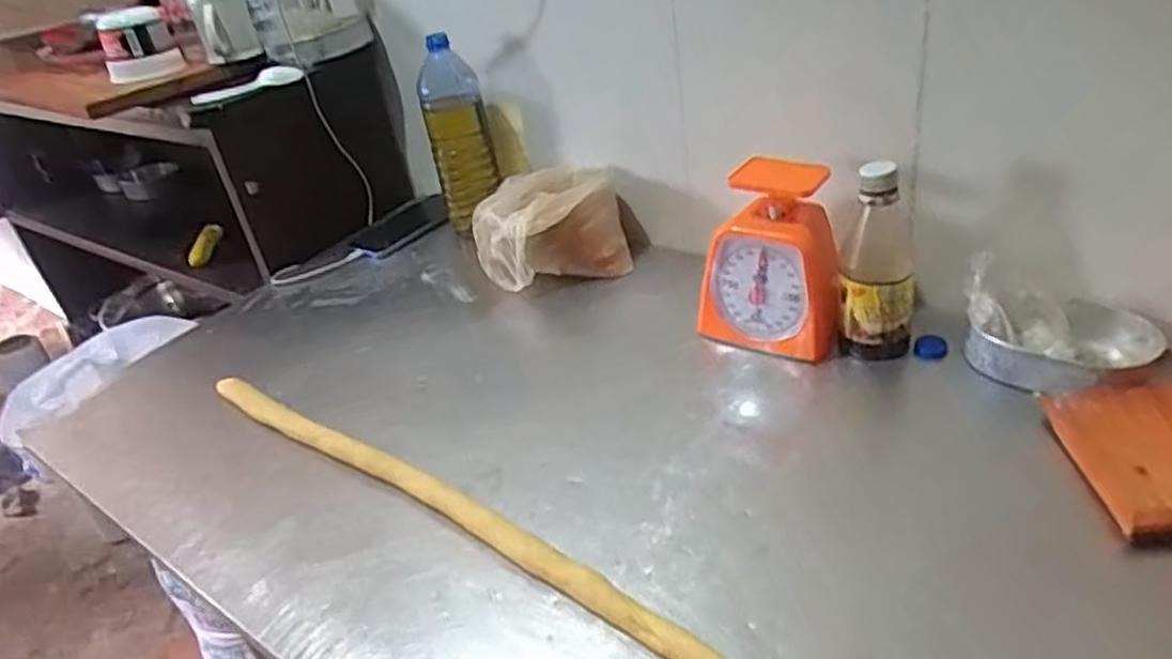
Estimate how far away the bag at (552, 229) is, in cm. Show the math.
Edge pixels: (473, 238), (621, 216)
Physical span ≈ 17.6 cm
Span in the image = √((621 − 473)² + (238 − 216)²) = 150 px
Focal length ≈ 800 px
Depth = focal length × physical span / span in the image = 800 × 17.6 / 150 = 93.9 cm
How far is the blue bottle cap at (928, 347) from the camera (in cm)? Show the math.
Edge pixels: (912, 347), (948, 347)
Physical span ≈ 3.3 cm
Span in the image = 948 − 912 = 36 px
Depth = focal length × physical span / span in the image = 800 × 3.3 / 36 = 73.3 cm
